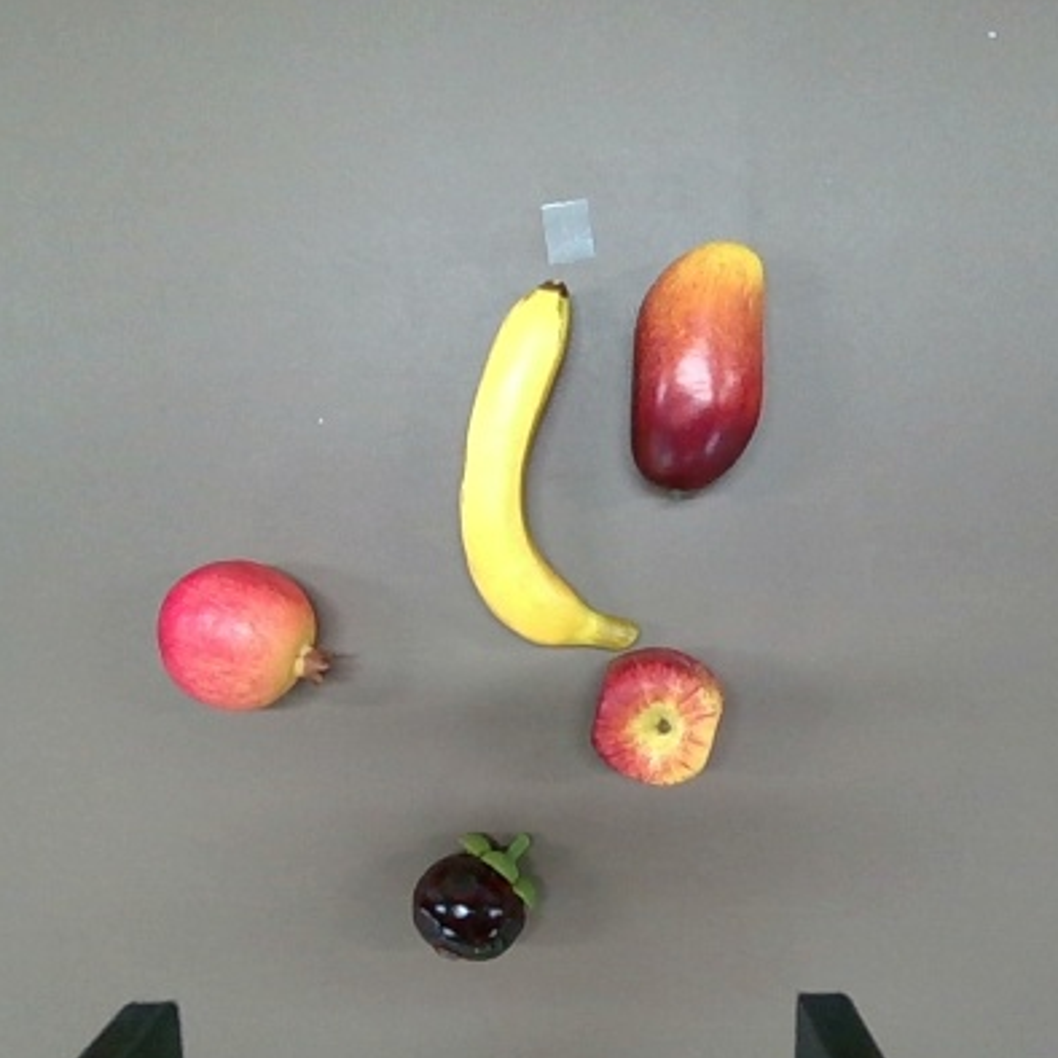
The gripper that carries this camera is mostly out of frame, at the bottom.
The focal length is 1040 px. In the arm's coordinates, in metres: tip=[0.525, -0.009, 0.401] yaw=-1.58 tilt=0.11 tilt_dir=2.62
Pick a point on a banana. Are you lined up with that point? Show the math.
Banana: pixel (519, 584)
Going straight down, the gripper lands at: (580, 616)
Offset right in the image ≈ -0.031 m
Offset up in the image ≈ 0.019 m
Image right, in the arm's axes = (cos(yaw), sin(yaw)) = (cos(-1.58), sin(-1.58)) = (-0.009, -1.000)
Image up, in the arm's axes = (-sin(yaw), cos(yaw)) = (1.000, -0.009)
Move = offset right × image right + offset up × image up = -0.031 × (-0.009, -1.000) + 0.019 × (1.000, -0.009) = (0.019, 0.031) m
Target = tip + move = (0.525, -0.009) + (0.019, 0.031) = (0.544, 0.022) m
Distance to move = √(0.019² + 0.031²) = 0.036 m
Lined up (within 0.02 m)? 0.036 ≥ 0.02, so no
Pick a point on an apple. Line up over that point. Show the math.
Apple: pixel (656, 710)
Going straight down, the gripper lands at: (580, 616)
Offset right in the image ≈ 0.037 m
Offset up in the image ≈ -0.040 m
Image right, in the arm's axes = (cos(yaw), sin(yaw)) = (cos(-1.58), sin(-1.58)) = (-0.009, -1.000)
Image up, in the arm's axes = (-sin(yaw), cos(yaw)) = (1.000, -0.009)
Move = offset right × image right + offset up × image up = 0.037 × (-0.009, -1.000) + (-0.040) × (1.000, -0.009) = (-0.040, -0.037) m
Target = tip + move = (0.525, -0.009) + (-0.040, -0.037) = (0.485, -0.046) m
Distance to move = √((-0.040)² + (-0.037)²) = 0.054 m
Lined up before the move (within 0.02 m)? 0.054 ≥ 0.02, so no
